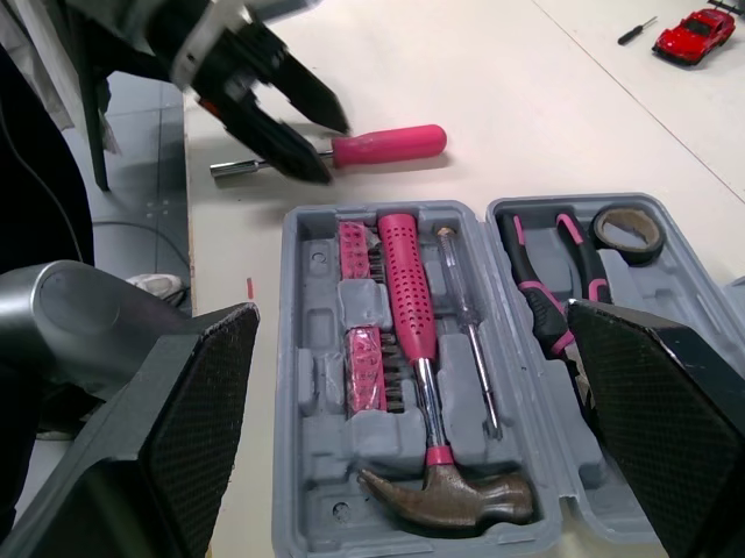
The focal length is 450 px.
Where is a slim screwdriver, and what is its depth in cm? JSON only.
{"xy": [637, 29], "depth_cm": 46.2}
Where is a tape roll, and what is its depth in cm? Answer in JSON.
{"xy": [624, 229], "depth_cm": 28.8}
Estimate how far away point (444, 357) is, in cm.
23.1
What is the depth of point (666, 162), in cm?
34.5
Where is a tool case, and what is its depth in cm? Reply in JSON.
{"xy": [324, 516], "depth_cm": 19.0}
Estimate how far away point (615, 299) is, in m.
0.254
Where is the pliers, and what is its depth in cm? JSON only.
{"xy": [552, 331], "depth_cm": 23.8}
